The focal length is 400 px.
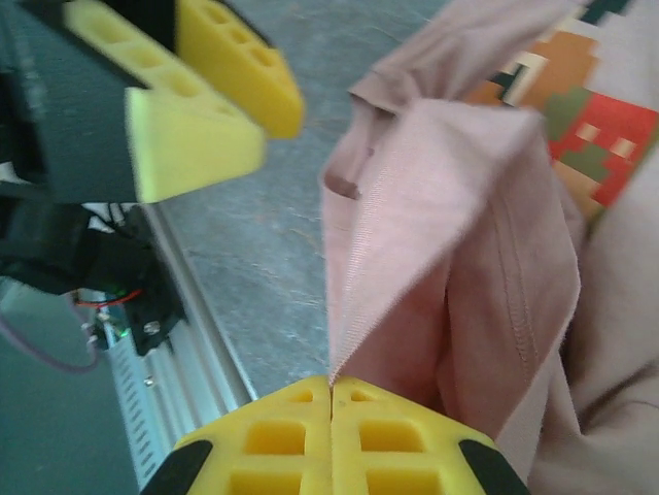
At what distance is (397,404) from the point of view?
0.076 m

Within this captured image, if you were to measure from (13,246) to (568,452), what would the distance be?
39.8cm

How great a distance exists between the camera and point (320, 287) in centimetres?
30.0

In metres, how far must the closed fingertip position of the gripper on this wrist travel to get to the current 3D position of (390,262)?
0.036

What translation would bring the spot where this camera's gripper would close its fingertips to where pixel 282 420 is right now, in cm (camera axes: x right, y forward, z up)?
(-0.9, -2.3, 0.4)

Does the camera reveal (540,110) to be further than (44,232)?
No

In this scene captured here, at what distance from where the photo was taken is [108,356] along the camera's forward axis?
0.442 m

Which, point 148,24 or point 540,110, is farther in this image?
point 540,110

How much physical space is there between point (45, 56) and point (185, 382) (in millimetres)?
311

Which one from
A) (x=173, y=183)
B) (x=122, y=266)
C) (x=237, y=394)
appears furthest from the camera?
(x=122, y=266)

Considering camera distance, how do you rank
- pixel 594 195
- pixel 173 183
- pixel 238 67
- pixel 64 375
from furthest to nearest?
pixel 64 375
pixel 594 195
pixel 238 67
pixel 173 183

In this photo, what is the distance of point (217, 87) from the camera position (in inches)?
6.15

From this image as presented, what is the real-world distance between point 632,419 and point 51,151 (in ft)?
0.724

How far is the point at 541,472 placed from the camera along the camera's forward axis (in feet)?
0.520

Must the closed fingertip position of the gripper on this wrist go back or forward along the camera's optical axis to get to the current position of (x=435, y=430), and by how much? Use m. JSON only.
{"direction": "back", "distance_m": 0.027}

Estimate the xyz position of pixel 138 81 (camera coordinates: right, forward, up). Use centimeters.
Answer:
(-5.1, 10.4, 4.2)

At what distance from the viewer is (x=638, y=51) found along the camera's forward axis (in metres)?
0.180

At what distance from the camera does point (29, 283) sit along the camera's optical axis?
1.159 feet

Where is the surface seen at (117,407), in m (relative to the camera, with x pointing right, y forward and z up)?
(-0.218, 0.402, -0.165)

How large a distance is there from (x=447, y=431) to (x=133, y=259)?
16.38 inches

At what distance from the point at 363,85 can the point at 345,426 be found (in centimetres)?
29.9

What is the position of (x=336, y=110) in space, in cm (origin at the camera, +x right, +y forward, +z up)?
(0.2, 35.3, 11.7)

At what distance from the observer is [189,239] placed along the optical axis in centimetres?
42.1

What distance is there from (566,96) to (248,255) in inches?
10.38

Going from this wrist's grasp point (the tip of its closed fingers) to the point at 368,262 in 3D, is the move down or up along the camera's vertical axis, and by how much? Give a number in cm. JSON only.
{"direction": "up", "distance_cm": 3.0}

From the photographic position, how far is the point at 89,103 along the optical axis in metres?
0.105
